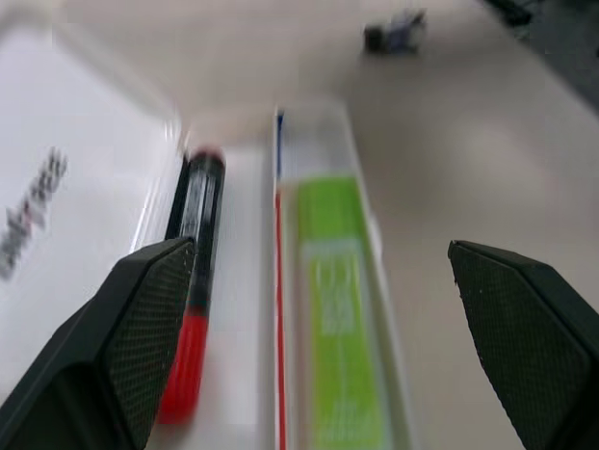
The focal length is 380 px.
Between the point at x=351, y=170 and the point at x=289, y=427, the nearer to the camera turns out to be the point at x=289, y=427.
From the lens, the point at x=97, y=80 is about 17.9 cm away.
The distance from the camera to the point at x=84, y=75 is 17.3 cm.
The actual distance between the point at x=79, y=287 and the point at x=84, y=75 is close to 10.3 cm.
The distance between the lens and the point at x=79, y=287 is 13.0 cm.
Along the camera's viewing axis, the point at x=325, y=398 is 11.3 cm out.
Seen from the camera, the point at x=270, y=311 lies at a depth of 14.4 cm.
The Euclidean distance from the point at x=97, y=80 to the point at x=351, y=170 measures 12.8 cm.
